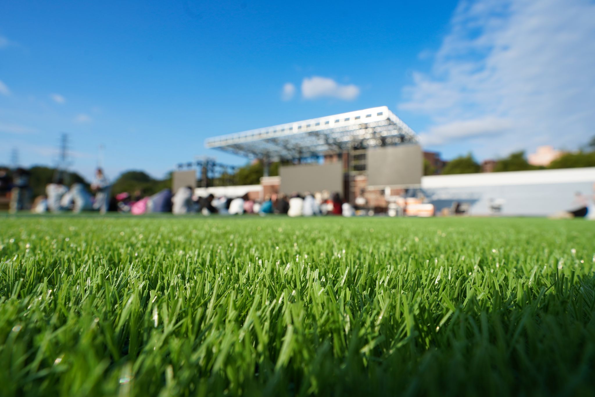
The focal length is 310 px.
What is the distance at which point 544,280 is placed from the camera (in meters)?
1.09

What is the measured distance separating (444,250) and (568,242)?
182 cm

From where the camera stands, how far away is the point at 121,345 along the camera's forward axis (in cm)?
61

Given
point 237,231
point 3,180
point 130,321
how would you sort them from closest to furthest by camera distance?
point 130,321 → point 237,231 → point 3,180

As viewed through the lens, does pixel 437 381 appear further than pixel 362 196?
No

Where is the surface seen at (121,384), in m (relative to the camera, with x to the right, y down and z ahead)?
(-0.25, 0.27, 0.44)

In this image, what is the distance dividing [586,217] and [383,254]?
56.8 feet

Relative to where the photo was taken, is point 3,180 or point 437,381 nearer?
point 437,381

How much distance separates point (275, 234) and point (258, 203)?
701 inches

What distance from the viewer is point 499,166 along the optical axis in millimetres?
42781

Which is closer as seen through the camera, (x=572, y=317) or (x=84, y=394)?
(x=84, y=394)

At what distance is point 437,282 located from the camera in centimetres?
104

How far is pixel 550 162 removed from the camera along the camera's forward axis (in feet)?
124

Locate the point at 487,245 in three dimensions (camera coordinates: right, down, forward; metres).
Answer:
(1.46, 0.36, 2.35)

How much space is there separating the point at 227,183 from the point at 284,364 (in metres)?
35.4

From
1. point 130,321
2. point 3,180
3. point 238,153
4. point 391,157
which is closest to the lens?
point 130,321

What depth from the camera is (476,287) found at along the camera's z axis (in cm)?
89

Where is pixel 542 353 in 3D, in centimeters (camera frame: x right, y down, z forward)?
(42, 27, 53)

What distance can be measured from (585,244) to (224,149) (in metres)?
28.1

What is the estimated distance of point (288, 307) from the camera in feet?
2.16

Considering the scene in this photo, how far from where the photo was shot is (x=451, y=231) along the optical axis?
4.00m

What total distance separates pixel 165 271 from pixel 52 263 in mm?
564

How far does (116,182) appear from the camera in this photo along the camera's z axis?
7569cm
